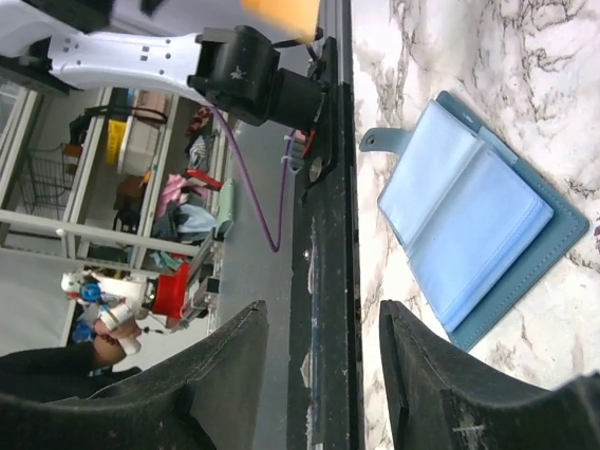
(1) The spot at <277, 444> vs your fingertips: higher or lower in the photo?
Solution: lower
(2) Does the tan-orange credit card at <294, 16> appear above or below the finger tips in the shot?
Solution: above
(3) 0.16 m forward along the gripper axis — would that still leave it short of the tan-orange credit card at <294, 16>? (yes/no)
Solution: no
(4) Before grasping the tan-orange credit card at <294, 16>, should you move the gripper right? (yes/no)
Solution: no
